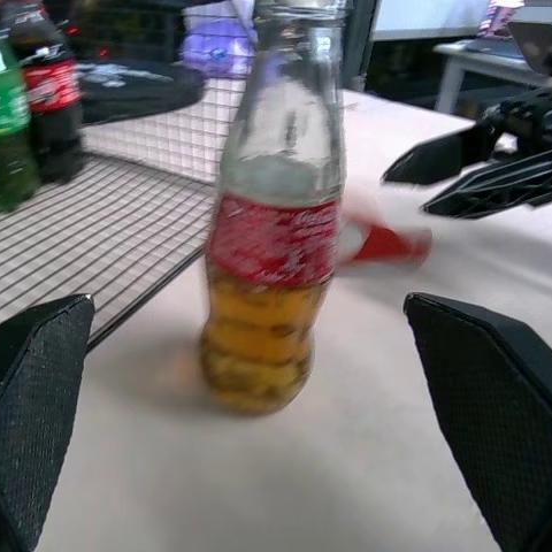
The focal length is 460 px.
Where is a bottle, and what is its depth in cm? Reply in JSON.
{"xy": [270, 247], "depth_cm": 17.6}
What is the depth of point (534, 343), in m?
0.07
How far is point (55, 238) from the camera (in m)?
0.34
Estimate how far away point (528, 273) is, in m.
0.32
